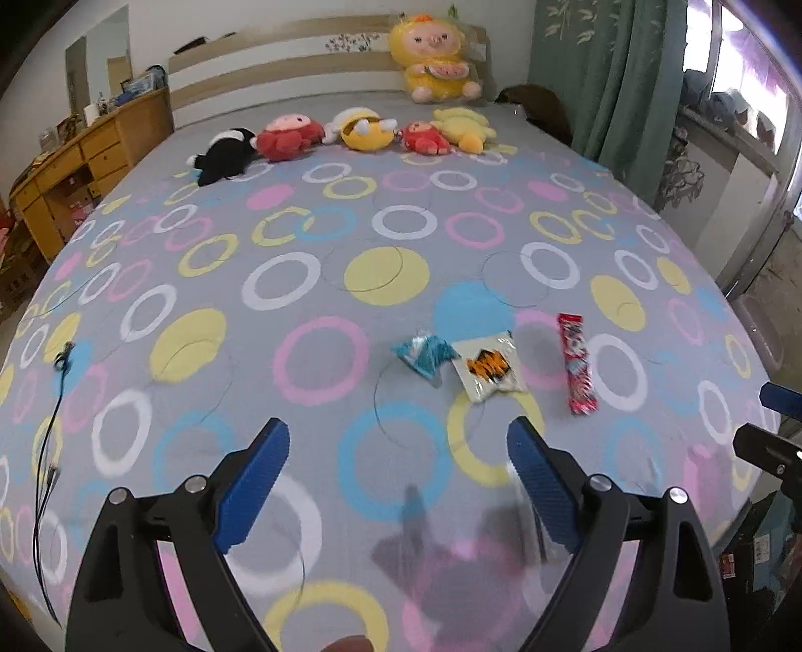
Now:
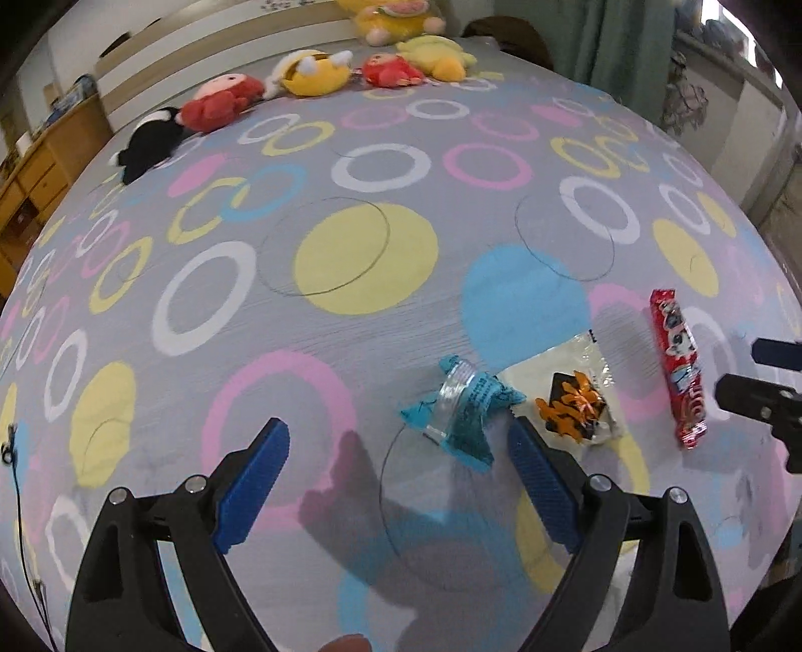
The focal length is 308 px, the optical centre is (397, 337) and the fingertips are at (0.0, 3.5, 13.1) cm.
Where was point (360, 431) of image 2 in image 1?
[370, 358]
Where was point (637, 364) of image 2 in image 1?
[543, 356]
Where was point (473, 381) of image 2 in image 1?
[430, 337]
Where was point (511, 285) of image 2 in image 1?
[467, 302]
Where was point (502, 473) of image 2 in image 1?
[442, 390]
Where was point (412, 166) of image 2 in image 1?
[424, 225]
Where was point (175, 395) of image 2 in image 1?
[257, 332]
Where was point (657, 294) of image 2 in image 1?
[564, 316]
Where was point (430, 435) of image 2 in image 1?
[406, 360]
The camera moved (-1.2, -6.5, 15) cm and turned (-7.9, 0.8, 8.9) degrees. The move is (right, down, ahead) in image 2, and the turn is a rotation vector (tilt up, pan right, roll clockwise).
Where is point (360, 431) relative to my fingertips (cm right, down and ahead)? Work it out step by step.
Match in image 1: (370, 358)
Lens distortion: small
Corrected for the turn = (370, 358) rotated by (7.9, -0.8, -8.9) degrees = (366, 320)
Parallax in y = 320 − 431 = -111 px
Pixels from centre = 320 − 337 = -17 px
Depth = (focal length × move down − pixels from centre × move ahead) ÷ parallax = (308 × (-6.5) − (-17) × 15) ÷ (-111) = (-2002 − (-255)) ÷ (-111) = -1747 ÷ (-111) = 15.7 cm
Right of the camera ≈ -2.0 cm
Down from the camera ≈ 5.0 cm
Offset = (right, down, depth) − fingertips = (-2.0, 5.0, 15.7) − (0.0, 3.5, 13.1) = (-2.0, 1.5, 2.6) cm
Between the fingers? no
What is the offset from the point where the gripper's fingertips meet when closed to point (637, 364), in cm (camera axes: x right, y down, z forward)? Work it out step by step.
Match in image 1: (543, 356)
Lens distortion: too large to triangulate
Depth ≈ 16.8 cm
Right of the camera ≈ 16.9 cm
Down from the camera ≈ 2.0 cm
Offset = (right, down, depth) − fingertips = (16.9, 2.0, 16.8) − (0.0, 3.5, 13.1) = (16.9, -1.5, 3.7) cm
Between the fingers? no
